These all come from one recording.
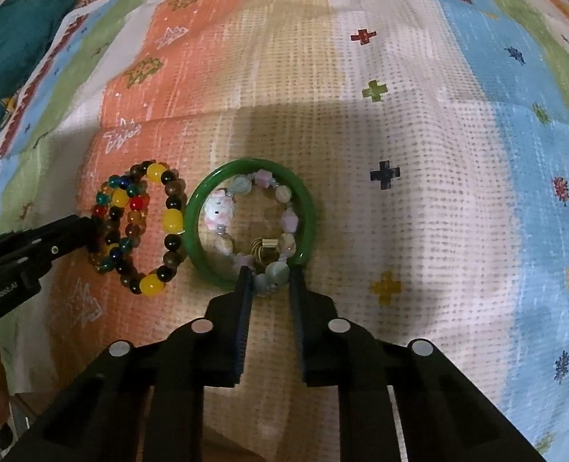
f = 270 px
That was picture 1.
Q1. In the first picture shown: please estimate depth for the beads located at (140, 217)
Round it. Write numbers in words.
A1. Six inches

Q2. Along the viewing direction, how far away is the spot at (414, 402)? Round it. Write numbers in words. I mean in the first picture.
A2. Two inches

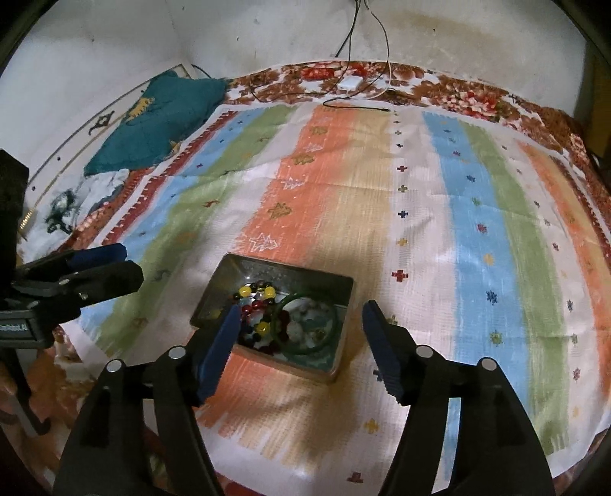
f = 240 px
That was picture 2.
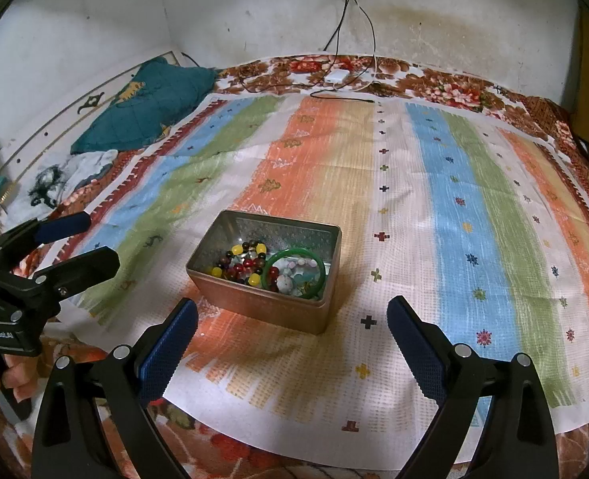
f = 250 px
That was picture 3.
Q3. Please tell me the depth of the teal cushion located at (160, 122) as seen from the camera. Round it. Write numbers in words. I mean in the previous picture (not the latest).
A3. Twenty-three inches

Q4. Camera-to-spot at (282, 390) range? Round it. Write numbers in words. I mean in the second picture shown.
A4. Eight inches

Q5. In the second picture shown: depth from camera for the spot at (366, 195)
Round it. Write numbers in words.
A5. Fourteen inches

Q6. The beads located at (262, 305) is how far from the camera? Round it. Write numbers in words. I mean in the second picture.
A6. Eleven inches

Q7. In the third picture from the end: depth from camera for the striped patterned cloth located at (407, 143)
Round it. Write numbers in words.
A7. Five inches

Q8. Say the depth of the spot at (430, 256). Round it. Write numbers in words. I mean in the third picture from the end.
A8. Five inches

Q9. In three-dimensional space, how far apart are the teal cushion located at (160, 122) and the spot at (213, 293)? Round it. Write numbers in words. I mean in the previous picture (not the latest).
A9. Twenty-seven inches

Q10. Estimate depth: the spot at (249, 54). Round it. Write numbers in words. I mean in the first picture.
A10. Seven inches

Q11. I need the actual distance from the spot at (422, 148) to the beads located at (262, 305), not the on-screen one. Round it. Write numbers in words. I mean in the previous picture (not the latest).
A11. Seventeen inches

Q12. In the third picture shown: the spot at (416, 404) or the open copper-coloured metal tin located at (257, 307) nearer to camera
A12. The spot at (416, 404)

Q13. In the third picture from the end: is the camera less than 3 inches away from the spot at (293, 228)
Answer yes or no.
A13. No

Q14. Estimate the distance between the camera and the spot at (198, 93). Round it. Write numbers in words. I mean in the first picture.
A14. Seven inches

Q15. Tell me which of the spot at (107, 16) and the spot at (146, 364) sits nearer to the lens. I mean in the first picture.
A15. The spot at (146, 364)

